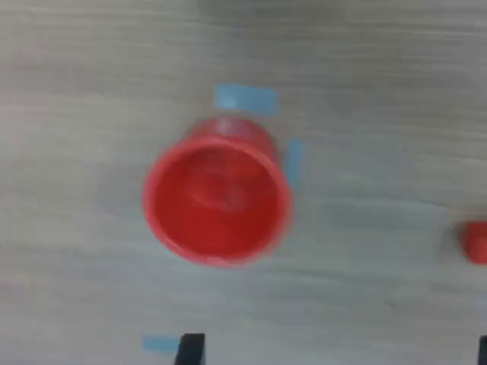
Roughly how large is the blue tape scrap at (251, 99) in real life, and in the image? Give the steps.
Real size ~ 4.6 cm
Endpoints: (215, 94), (277, 103)
Apparent size = sqrt((277 - 215)**2 + (103 - 94)**2) = 63 px
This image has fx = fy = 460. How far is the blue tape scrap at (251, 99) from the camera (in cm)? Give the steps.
Distance = focal length * real size / apparent size = 460 * 4.6 / 63 = 33.6 cm
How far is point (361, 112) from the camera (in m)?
0.335
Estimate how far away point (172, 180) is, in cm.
34.0
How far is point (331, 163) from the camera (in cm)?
35.5
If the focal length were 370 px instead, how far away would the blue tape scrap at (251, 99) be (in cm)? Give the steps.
Distance = focal length * real size / apparent size = 370 * 4.6 / 63 = 27.0 cm
